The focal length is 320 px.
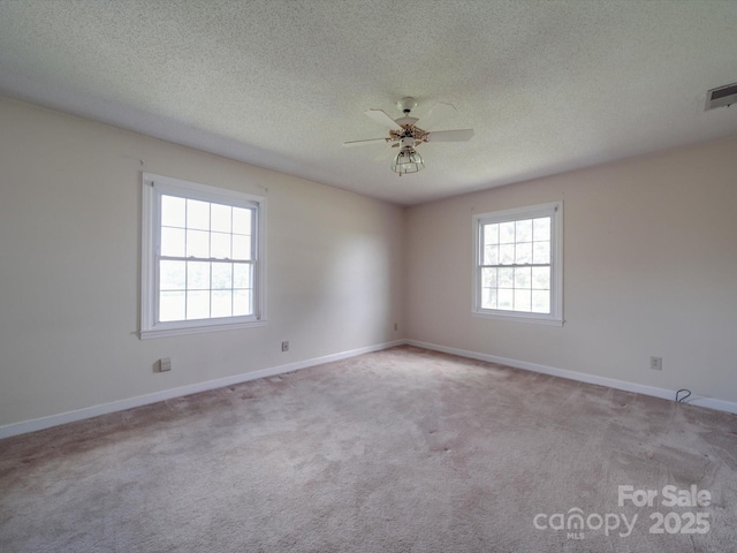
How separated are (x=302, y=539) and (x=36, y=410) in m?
2.57

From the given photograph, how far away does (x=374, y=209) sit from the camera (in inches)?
212

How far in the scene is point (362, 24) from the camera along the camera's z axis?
170 cm

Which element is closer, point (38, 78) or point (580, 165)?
point (38, 78)

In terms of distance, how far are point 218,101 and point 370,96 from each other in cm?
119

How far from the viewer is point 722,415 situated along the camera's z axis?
2.89 m

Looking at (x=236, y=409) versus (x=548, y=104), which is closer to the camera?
(x=548, y=104)

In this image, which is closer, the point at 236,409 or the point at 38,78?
the point at 38,78

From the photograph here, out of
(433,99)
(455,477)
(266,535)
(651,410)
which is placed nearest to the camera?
(266,535)

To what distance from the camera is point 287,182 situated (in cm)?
420

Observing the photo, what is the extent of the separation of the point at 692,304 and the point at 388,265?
382cm

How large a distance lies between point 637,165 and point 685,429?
2651mm

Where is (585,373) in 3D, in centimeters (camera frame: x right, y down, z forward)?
(262, 118, 384)

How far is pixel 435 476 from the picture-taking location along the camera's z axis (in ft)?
6.52

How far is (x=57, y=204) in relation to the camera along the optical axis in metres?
2.64

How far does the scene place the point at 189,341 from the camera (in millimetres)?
3354

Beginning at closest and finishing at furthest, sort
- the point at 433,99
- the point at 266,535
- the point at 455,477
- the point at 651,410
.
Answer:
the point at 266,535 → the point at 455,477 → the point at 433,99 → the point at 651,410

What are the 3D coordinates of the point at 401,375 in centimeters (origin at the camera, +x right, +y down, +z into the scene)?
(42, 126, 406)

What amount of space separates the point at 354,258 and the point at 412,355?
1808 millimetres

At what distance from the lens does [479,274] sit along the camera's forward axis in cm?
488

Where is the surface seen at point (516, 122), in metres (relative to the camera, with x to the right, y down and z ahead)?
(1.27, -1.32, 2.72)

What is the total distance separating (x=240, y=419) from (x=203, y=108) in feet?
8.64

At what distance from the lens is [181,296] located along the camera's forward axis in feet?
11.0
